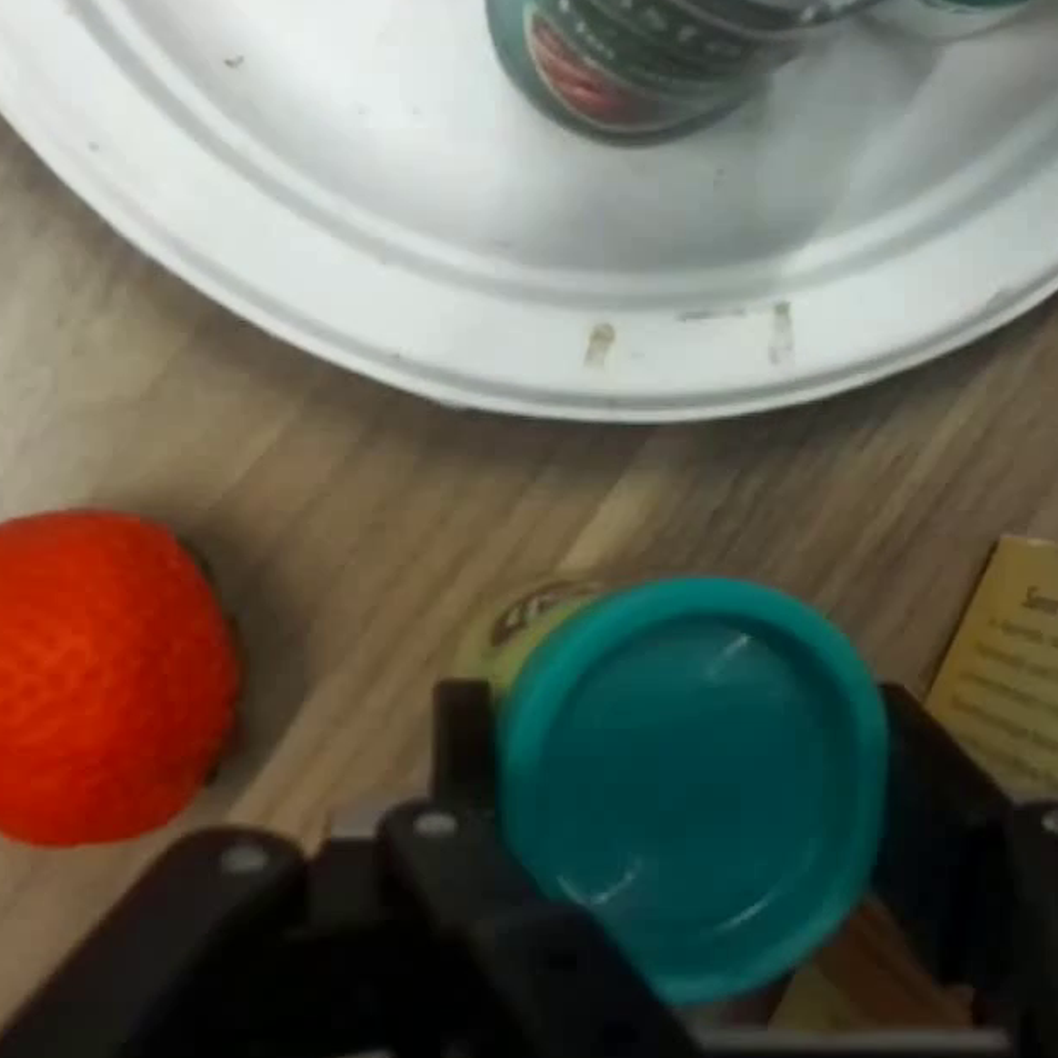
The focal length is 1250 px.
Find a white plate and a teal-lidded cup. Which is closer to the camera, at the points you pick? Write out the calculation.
White plate: at (270, 106), depth: about 18.0 cm
Teal-lidded cup: at (686, 695), depth: about 15.2 cm
Compare the depths: 15.2 < 18.0
Closer to the camera: teal-lidded cup
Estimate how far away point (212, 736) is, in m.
0.165
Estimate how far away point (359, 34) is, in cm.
18.3
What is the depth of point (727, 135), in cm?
19.0
